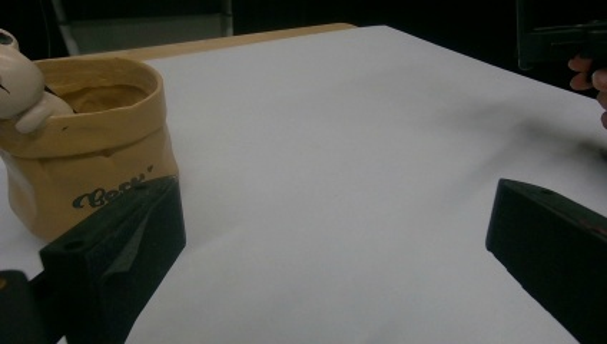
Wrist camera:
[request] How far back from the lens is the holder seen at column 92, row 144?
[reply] The camera sees the holder seen at column 92, row 144 at a depth of 5.4 inches.
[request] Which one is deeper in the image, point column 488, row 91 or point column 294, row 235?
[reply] Measured from the camera, the farther of point column 294, row 235 and point column 488, row 91 is point column 488, row 91.
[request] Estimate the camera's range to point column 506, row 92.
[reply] From the lens, point column 506, row 92 is about 16.5 inches away.
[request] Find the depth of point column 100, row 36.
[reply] By my estimate, point column 100, row 36 is 53.8 inches from the camera.
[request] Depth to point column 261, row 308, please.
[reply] From where the picture was taken, point column 261, row 308 is about 6.0 inches away.
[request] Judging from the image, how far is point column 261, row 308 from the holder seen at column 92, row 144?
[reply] The distance from point column 261, row 308 to the holder seen at column 92, row 144 is 4.3 inches.
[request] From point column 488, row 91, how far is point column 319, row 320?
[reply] Taking depth into account, point column 488, row 91 and point column 319, row 320 are 15.8 inches apart.
